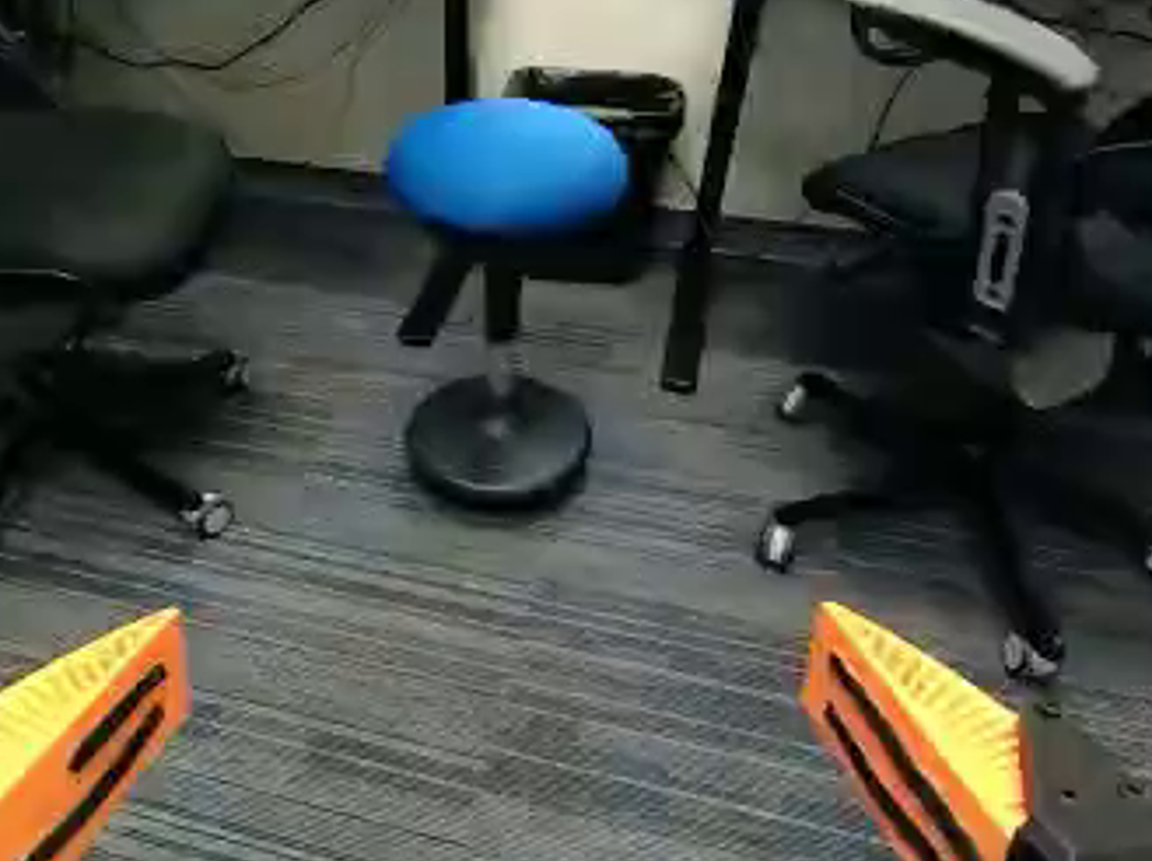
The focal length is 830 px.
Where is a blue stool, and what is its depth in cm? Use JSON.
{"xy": [502, 176], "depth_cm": 101.0}
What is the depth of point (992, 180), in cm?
87.6
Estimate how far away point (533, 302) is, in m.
1.885
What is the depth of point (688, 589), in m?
1.270
